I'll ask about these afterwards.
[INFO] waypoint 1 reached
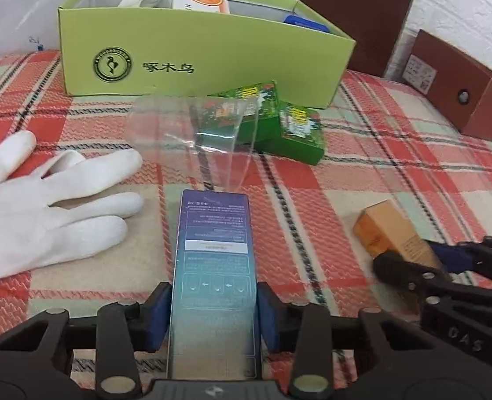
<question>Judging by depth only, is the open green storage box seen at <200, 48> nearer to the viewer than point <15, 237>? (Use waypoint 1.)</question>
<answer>no</answer>
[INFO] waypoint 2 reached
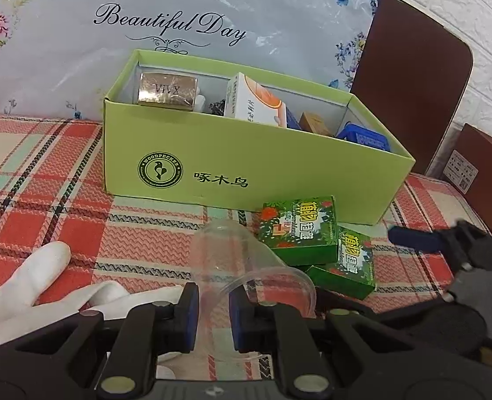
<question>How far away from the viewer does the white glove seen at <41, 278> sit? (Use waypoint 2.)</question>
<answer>Along the camera's viewing axis, the white glove seen at <41, 278> is 17.6cm out.</answer>
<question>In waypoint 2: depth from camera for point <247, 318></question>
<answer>The z-distance from the camera to point <247, 318> is 10.1cm.</answer>
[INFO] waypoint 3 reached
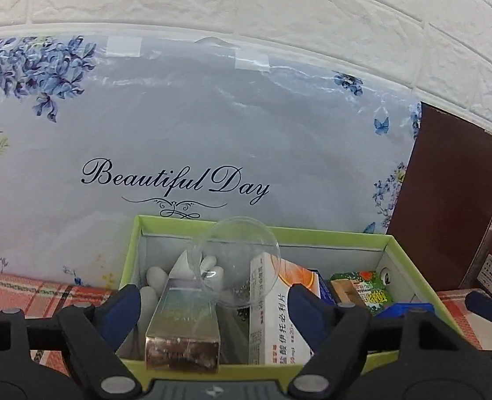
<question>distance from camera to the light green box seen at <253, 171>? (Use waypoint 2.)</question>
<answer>Along the camera's viewing axis, the light green box seen at <253, 171> is 27.0cm out.</answer>
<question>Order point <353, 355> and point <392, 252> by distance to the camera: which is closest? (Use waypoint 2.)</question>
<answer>Between point <353, 355> and point <392, 252>, the one that comes first in depth is point <353, 355>.</answer>
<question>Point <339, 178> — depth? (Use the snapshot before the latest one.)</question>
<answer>Point <339, 178> lies at roughly 28.6cm from the camera.</answer>
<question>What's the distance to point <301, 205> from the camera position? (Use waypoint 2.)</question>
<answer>Point <301, 205> sits 27.3cm from the camera.</answer>
